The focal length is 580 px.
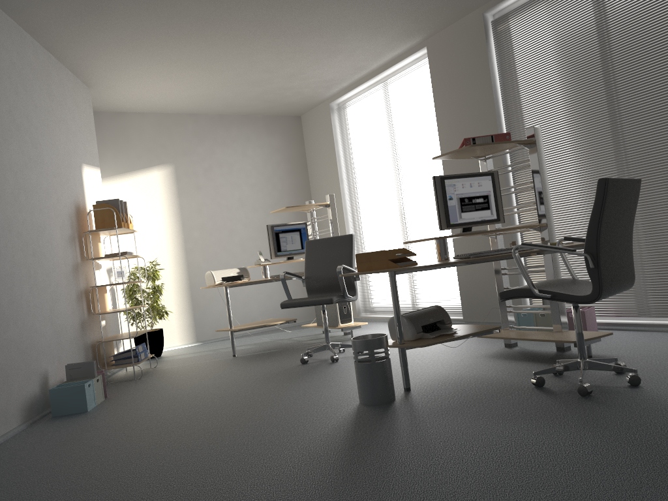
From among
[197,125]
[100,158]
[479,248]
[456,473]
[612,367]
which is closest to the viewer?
[456,473]

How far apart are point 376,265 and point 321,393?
0.89m

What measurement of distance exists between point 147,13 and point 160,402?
304cm

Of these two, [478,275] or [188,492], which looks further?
[478,275]

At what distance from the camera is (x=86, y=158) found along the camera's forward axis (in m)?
5.78

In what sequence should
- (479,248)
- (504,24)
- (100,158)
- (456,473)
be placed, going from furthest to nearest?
(100,158)
(479,248)
(504,24)
(456,473)

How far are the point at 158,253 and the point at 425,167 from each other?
3.44 metres

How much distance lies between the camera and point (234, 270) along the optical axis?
6083 millimetres

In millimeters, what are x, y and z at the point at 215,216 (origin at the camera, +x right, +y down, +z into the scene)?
(-1565, -453, 7648)

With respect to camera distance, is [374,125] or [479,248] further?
[374,125]

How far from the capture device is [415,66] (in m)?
6.36

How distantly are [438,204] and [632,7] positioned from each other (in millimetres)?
2122

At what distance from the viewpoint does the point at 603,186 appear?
8.97ft

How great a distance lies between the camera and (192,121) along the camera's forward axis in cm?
759

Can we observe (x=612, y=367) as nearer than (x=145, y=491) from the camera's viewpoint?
No

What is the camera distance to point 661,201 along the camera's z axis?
4222mm

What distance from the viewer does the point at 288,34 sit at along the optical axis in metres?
5.44

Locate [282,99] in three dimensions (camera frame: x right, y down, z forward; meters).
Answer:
(-0.67, -1.96, 7.50)

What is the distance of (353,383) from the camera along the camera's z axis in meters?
3.84

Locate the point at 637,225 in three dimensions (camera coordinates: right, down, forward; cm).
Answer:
(230, -19, 439)

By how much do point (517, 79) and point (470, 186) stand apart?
5.80 ft

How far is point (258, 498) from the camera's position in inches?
83.0

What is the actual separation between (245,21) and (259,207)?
10.7 ft
